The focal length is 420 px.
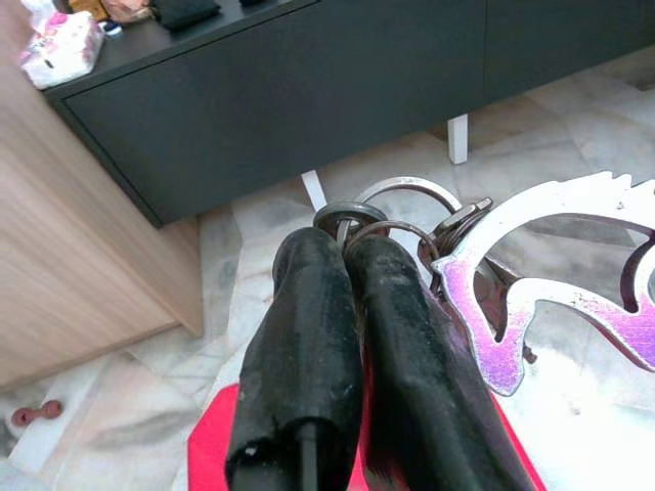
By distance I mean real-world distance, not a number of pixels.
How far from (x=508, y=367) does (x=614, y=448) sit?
0.760 m

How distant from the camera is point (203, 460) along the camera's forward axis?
1.149 ft

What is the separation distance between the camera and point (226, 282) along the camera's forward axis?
3.502ft

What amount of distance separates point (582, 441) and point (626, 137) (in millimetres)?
774

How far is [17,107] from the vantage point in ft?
2.059

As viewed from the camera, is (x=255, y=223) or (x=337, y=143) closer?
(x=337, y=143)

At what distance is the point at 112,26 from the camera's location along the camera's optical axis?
816 mm

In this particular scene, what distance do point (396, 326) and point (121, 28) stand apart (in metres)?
0.969

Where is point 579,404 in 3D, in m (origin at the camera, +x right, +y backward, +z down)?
(0.432, -0.691, 0.278)

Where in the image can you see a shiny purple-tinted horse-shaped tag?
(533, 296)

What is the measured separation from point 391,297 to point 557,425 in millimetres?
781

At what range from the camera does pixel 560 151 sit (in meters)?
1.056

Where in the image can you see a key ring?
(354, 217)

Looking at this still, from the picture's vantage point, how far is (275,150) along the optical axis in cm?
87.3

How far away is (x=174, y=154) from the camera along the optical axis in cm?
82.1

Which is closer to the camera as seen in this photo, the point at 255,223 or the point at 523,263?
the point at 523,263

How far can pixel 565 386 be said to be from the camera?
71.4 cm

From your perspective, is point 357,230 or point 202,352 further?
point 202,352

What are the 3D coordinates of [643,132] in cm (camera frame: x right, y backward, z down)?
(79.9, -102.0, -27.4)
